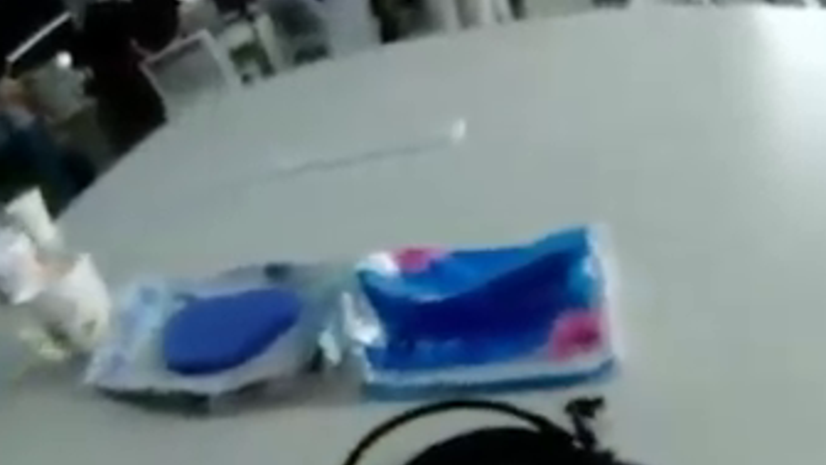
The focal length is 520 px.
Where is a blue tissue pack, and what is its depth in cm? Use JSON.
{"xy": [441, 321], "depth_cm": 27.2}
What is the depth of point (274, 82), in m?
1.021
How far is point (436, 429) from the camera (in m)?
0.237
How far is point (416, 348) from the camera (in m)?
0.272
